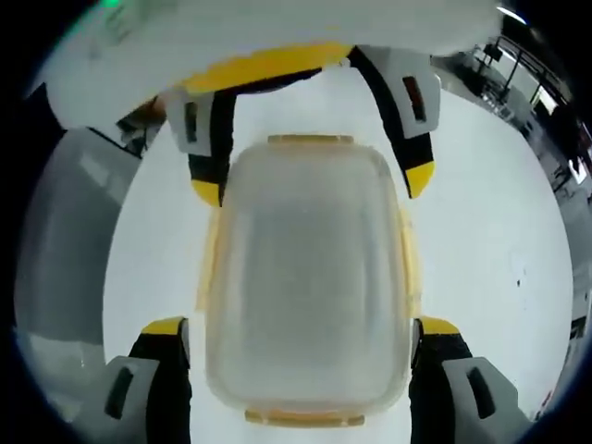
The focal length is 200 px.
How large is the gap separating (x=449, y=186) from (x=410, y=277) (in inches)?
5.30

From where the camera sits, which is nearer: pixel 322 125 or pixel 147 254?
pixel 147 254

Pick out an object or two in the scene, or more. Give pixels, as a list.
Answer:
- container [311, 279]

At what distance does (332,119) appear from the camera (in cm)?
24.4

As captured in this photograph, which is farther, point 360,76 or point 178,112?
point 360,76

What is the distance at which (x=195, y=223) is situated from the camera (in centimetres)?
18.7

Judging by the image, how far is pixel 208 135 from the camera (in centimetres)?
8.6

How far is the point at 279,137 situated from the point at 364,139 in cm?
11.1

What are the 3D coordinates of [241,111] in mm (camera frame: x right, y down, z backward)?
(-91, -185, -264)

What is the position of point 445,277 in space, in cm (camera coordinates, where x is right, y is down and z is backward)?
(14.9, 5.0, -15.4)

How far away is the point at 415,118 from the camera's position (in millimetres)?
70

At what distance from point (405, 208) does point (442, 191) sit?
0.226 ft

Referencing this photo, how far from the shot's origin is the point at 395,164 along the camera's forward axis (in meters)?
0.22

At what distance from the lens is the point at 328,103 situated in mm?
264

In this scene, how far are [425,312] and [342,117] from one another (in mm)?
265

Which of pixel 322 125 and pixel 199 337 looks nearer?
pixel 199 337

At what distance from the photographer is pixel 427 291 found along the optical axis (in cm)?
15.0

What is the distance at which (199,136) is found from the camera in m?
0.09
